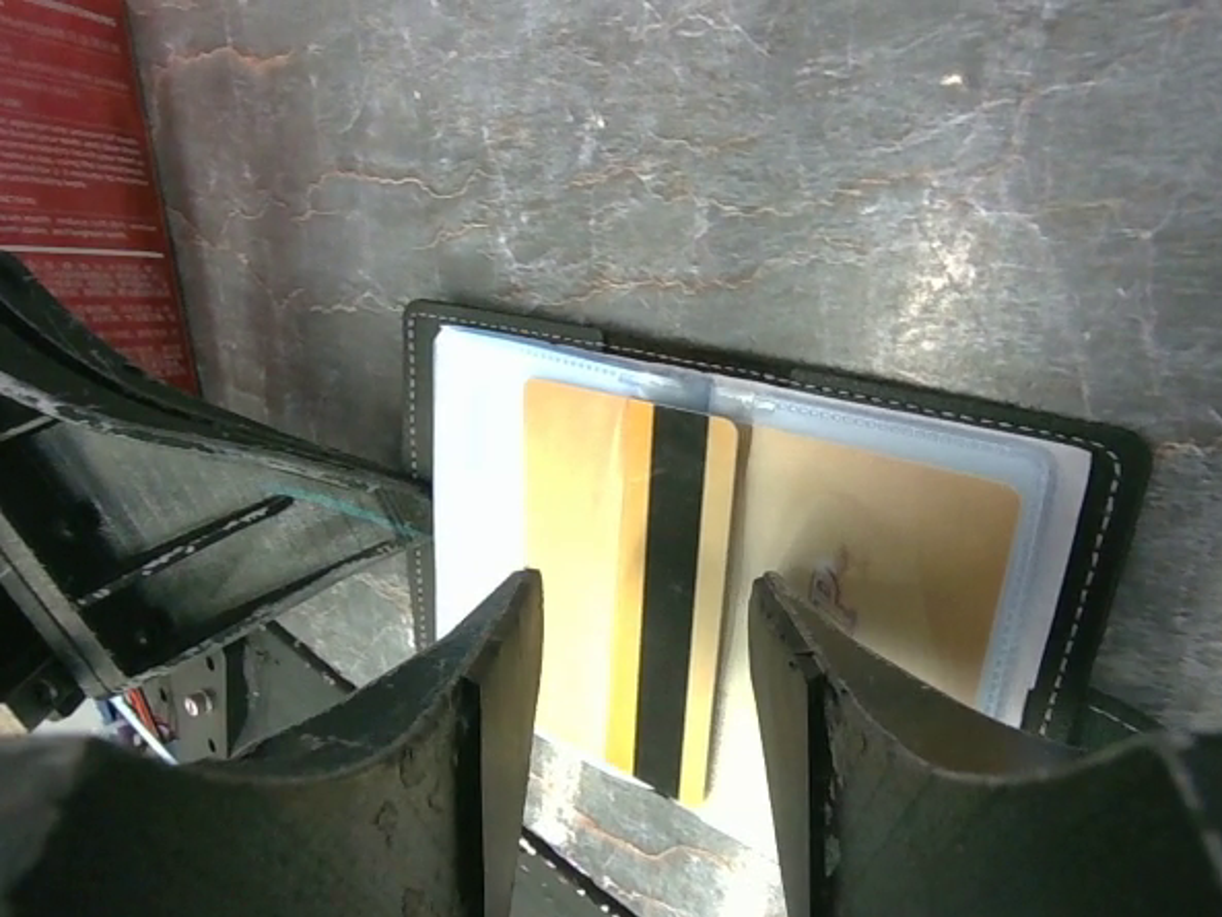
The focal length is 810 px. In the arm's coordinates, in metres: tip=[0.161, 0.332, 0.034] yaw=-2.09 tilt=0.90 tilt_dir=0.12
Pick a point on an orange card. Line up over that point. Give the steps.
Orange card: at (598, 598)
Spot straight below the gripper: (692, 572)
Gap right in the picture ≈ -0.023 m
Gap up in the picture ≈ -0.010 m
Picture right, in the arm's axes = (cos(yaw), sin(yaw)) = (cos(-2.09), sin(-2.09)) = (-0.496, -0.868)
Picture up, in the arm's axes = (-sin(yaw), cos(yaw)) = (0.868, -0.496)
Move = gap right × picture right + gap up × picture up = -0.023 × (-0.496, -0.868) + (-0.010) × (0.868, -0.496) = (0.003, 0.025) m
Target = tip + move = (0.161, 0.332) + (0.003, 0.025) = (0.164, 0.357) m
Length of the move = √(0.003² + 0.025²) = 0.025 m
Lined up already (within 0.02 m)? 0.025 ≥ 0.02, so no
